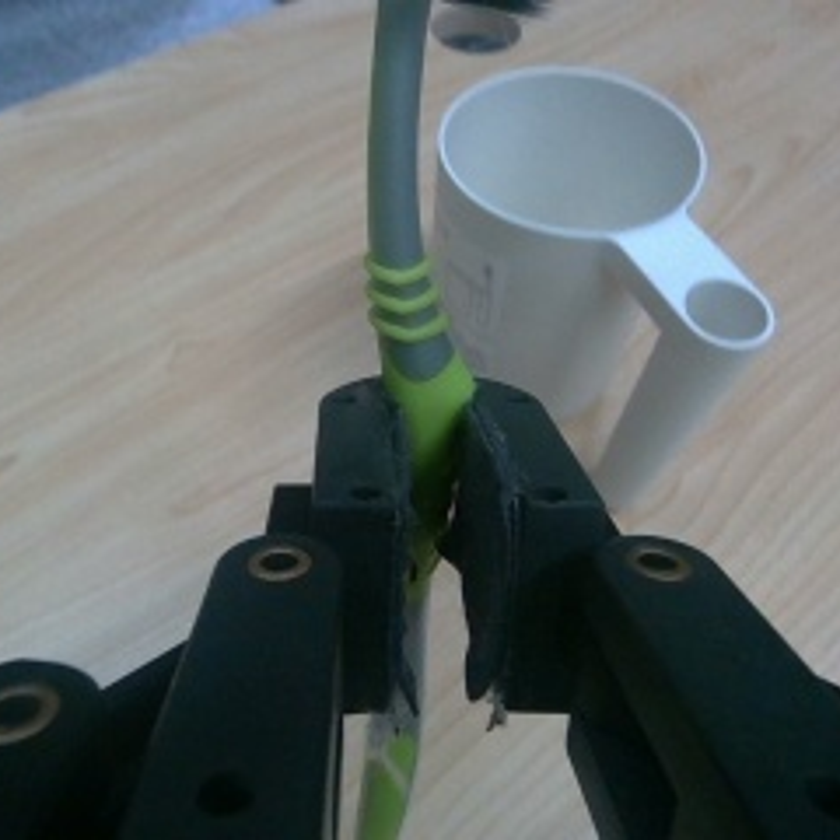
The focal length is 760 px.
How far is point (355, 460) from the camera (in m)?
0.09
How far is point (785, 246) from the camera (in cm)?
32.9
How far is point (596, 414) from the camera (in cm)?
28.1
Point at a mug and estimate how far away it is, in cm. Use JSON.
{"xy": [572, 243], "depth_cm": 19.6}
